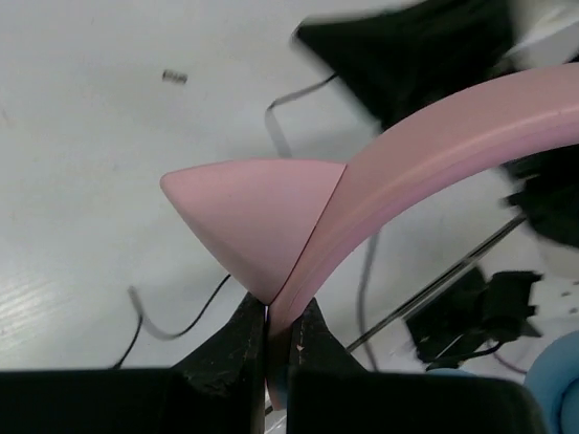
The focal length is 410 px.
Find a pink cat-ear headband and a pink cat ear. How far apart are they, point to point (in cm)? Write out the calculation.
Pink cat-ear headband: pixel (281, 220), depth ≈ 10.7 cm
Pink cat ear: pixel (254, 210), depth ≈ 10.8 cm
Gap across the image ≈ 0.8 cm
Depth gap = 10.8 − 10.7 = 0.1 cm
Distance = √(gap across the image² + depth gap²) = √(0.8² + 0.1²) = 0.8 cm
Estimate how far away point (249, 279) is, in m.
0.117
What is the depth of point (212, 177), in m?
0.112
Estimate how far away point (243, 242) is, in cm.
11.0
